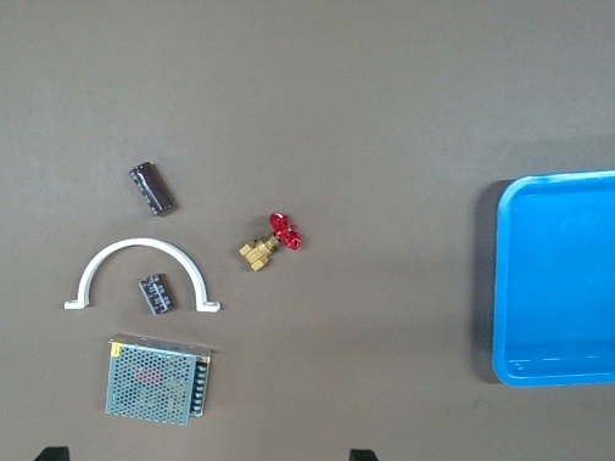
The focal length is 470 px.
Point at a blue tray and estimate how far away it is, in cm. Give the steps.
Position in the image: (558, 335)
Opposite edges: (558, 174), (558, 384)
Size in pixels = 384 − 174 = 210 px
True size ≈ 26.2 cm
Depth = focal length × true size ÷ size in pixels = 470 × 26.2 ÷ 210 = 58.6 cm
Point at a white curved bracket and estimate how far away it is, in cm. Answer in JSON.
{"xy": [201, 297], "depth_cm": 60.4}
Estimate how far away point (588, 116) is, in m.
0.56
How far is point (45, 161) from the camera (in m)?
0.60
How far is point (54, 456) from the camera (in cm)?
14.1
